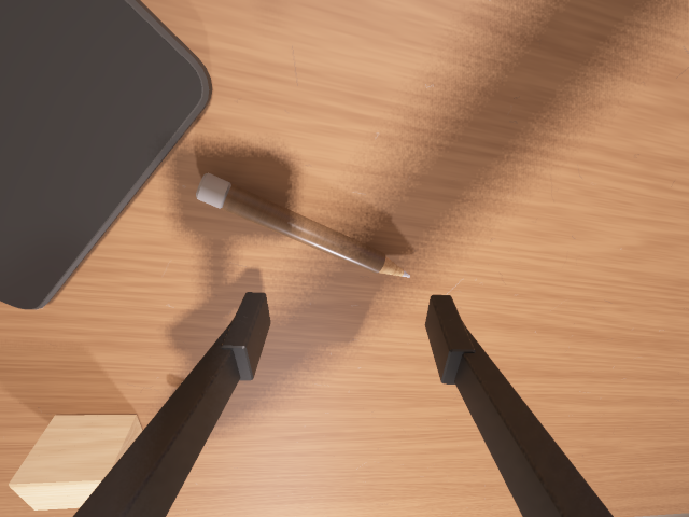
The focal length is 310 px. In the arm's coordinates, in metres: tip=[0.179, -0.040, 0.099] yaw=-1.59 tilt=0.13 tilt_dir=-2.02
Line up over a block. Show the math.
Block: at (73, 459)
Spot straight below the gripper: (339, 254)
Offset right in the picture ≈ -0.176 m
Offset up in the picture ≈ -0.136 m
Picture right, in the arm's axes = (cos(yaw), sin(yaw)) = (cos(-1.59), sin(-1.59)) = (-0.019, -1.000)
Picture up, in the arm's axes = (-sin(yaw), cos(yaw)) = (1.000, -0.019)
Move = offset right * picture right + offset up * picture up = -0.176 * (-0.019, -1.000) + (-0.136) * (1.000, -0.019) = (-0.133, 0.179) m
New position = tip + move = (0.179, -0.040) + (-0.133, 0.179) = (0.046, 0.139) m
Length of the move = sqrt((-0.133)^2 + 0.179^2) = 0.223 m
Lined up already (within 0.02 m)? 0.223 >= 0.02, so no
